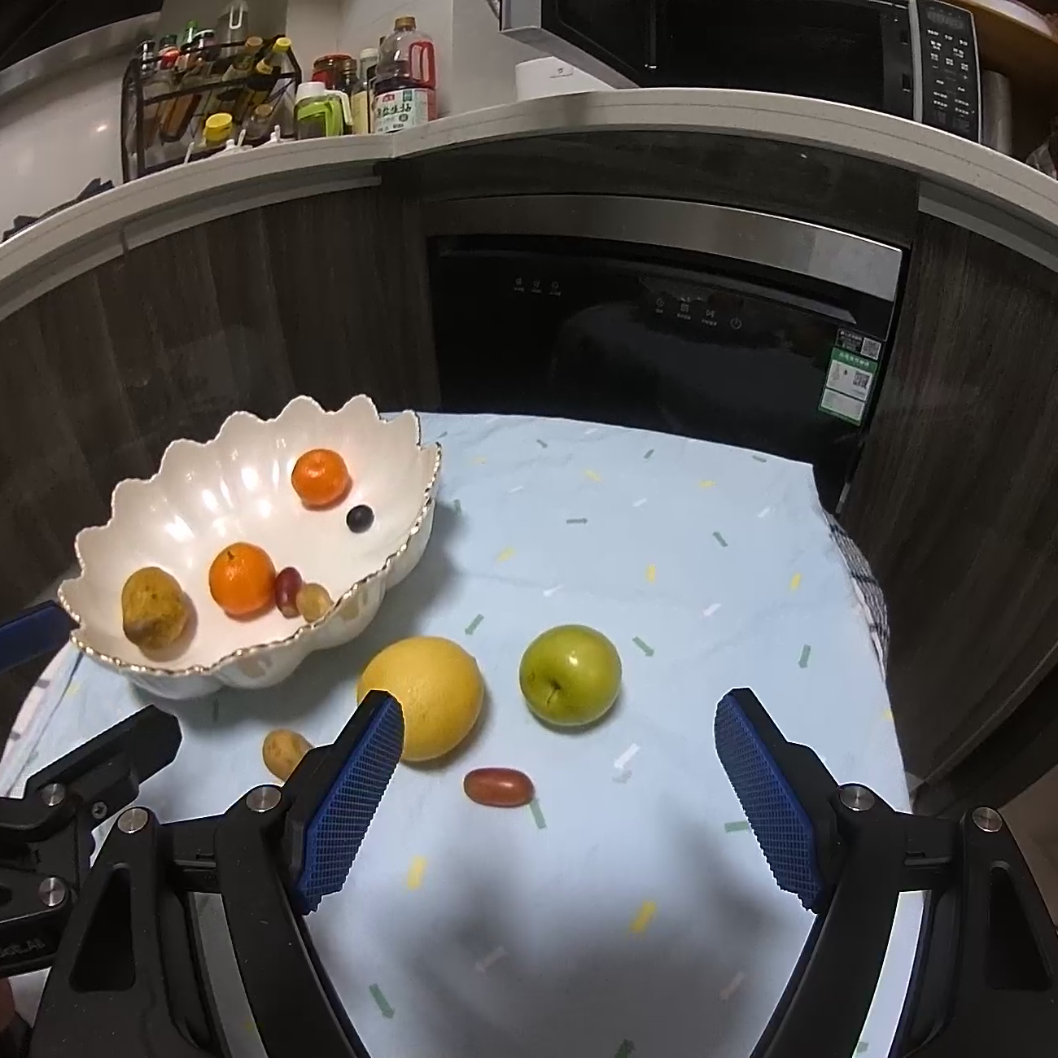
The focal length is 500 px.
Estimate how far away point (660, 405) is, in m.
0.529
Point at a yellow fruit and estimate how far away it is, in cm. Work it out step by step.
Pixel: (435, 681)
Opposite edges: (389, 645), (461, 740)
Size in pixels = √((461 - 389)² + (740 - 645)²) = 119 px
Actual size ≈ 5.2 cm
Distance from the camera = focal length · actual size / size in pixels = 500 · 5.2 / 119 = 21.8 cm
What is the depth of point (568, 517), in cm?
36.0
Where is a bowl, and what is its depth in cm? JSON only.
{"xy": [227, 490], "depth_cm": 35.2}
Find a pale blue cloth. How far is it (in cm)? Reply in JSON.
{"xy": [706, 560], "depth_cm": 32.4}
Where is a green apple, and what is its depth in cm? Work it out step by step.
Pixel: (571, 670)
Opposite edges: (519, 675), (620, 675)
Size in pixels = 620 - 519 = 101 px
Actual size ≈ 4.6 cm
Distance from the camera = focal length · actual size / size in pixels = 500 · 4.6 / 101 = 22.8 cm
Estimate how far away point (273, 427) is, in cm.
36.9
